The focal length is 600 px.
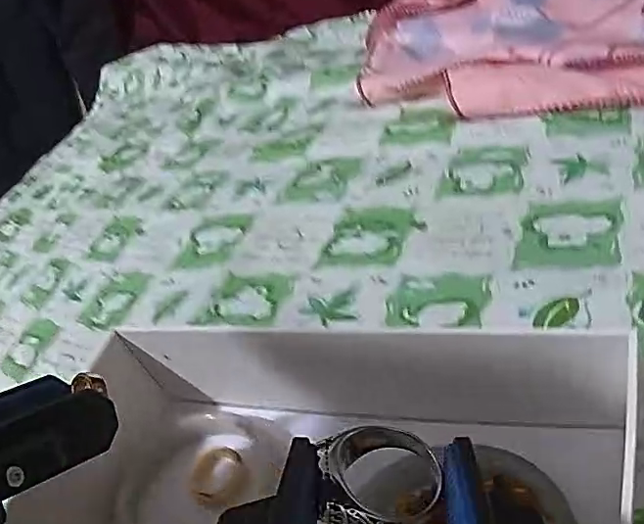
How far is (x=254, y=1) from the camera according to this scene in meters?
0.587

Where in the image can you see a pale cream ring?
(220, 469)

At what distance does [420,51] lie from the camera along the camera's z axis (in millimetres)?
392

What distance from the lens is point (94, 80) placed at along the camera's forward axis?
84.7cm

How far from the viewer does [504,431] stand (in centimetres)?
17.5

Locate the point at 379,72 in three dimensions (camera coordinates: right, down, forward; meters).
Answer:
(0.036, -0.125, 0.384)

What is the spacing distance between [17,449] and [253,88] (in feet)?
1.342

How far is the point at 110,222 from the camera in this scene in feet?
1.339

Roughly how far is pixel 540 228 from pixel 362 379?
0.111m

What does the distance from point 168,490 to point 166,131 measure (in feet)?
1.192

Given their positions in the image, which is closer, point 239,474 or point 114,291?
point 239,474

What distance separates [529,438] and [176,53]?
0.598 m

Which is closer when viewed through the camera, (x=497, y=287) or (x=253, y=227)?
(x=497, y=287)

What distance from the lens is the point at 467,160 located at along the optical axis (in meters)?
0.302

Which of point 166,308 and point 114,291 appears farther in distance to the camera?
point 114,291

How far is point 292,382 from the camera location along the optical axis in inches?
7.92

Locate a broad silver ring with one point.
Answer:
[382, 479]

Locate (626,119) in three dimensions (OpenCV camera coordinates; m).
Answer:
(0.155, -0.077, 0.278)

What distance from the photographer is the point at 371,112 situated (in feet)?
1.232
